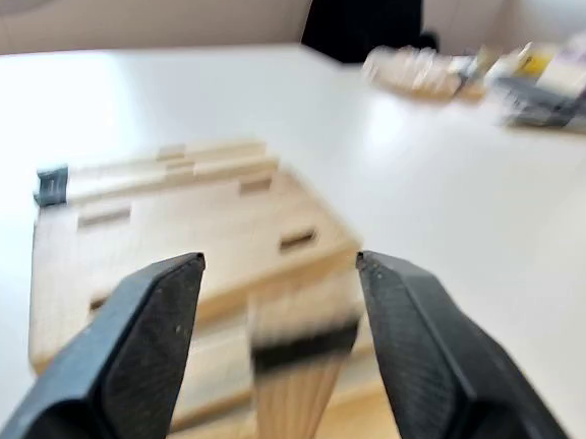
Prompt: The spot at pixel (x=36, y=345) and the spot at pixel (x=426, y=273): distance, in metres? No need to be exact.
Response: 0.21 metres

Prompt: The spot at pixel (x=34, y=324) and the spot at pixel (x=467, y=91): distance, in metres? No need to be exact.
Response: 0.79 metres

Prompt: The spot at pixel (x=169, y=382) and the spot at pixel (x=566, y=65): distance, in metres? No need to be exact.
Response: 0.99 metres

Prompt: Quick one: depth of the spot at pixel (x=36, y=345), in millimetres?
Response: 166 millimetres

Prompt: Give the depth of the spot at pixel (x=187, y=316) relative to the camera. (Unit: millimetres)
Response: 88 millimetres

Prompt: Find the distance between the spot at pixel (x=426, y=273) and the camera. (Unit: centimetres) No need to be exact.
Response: 7 centimetres

